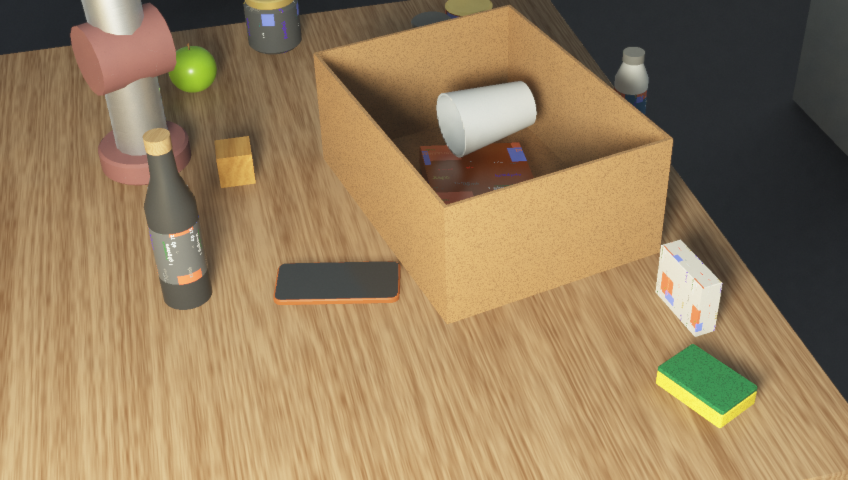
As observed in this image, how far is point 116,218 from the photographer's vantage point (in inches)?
61.86

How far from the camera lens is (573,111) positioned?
61.92 inches

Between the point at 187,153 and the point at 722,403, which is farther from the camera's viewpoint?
the point at 187,153

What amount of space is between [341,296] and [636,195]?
37.5 centimetres

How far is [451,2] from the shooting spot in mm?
1810

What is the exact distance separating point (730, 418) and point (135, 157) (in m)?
0.876

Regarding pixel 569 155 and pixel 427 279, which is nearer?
pixel 427 279

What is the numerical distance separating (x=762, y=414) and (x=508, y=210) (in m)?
0.353

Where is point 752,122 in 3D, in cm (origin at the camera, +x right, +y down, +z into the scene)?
(97.0, -34.7, 345.0)

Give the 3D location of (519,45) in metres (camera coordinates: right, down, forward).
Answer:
(0.136, -0.277, 1.664)

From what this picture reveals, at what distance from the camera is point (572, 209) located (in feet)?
4.485

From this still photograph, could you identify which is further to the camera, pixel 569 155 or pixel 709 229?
pixel 569 155

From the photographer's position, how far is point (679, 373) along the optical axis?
4.161 ft

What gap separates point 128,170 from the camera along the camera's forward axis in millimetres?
1613

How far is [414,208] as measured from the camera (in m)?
1.370

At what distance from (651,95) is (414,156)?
6.820 ft

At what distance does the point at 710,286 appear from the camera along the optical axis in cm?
131.0
